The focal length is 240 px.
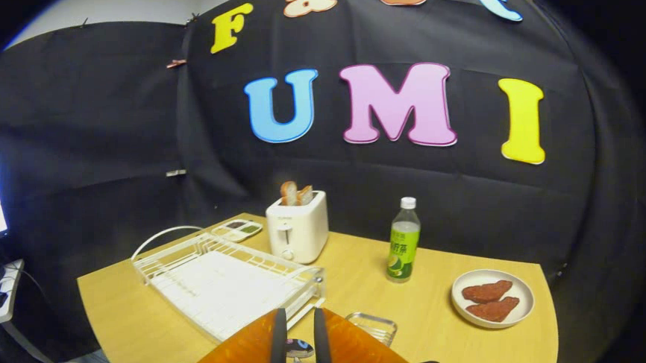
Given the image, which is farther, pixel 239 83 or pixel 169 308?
pixel 239 83

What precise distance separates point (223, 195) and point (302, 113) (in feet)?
1.889

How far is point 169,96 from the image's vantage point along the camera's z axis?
3.246 feet

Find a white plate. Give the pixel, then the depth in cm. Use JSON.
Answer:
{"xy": [492, 297], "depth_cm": 35.3}

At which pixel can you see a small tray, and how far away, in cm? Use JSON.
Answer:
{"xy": [239, 229], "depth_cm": 77.6}

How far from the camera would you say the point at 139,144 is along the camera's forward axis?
876 millimetres

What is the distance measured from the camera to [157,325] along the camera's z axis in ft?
1.039

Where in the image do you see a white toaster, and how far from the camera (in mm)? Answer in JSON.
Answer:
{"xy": [297, 228], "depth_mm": 542}

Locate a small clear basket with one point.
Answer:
[373,325]

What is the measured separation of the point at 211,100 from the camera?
97.8 cm

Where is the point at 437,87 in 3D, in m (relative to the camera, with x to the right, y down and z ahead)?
(0.334, -0.323, 0.608)

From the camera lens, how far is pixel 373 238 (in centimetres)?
79.0

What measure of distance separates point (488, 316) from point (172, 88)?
60.16 inches

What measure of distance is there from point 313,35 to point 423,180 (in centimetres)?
67.5

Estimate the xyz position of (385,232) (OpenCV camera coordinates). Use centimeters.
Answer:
(20.7, 18.9, 76.8)

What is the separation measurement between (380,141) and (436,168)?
0.626 feet

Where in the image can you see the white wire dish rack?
(226, 284)

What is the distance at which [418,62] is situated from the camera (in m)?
0.611

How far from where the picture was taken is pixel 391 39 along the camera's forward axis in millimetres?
623

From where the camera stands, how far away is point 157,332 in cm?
29.6

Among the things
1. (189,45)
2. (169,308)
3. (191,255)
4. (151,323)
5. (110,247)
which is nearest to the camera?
(151,323)

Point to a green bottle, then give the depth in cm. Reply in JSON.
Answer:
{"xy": [403, 241], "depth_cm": 45.8}

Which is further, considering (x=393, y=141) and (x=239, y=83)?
(x=239, y=83)
